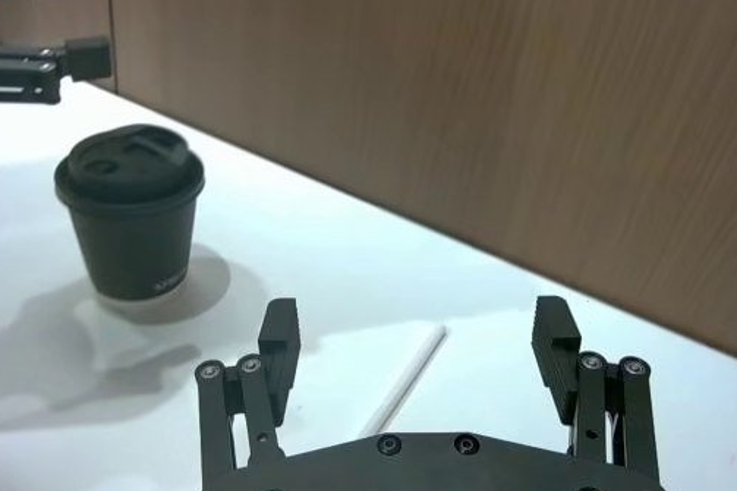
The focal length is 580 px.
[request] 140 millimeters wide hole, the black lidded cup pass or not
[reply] Yep.
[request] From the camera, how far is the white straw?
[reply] About 381 millimeters.
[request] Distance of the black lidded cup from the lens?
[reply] About 340 millimeters.
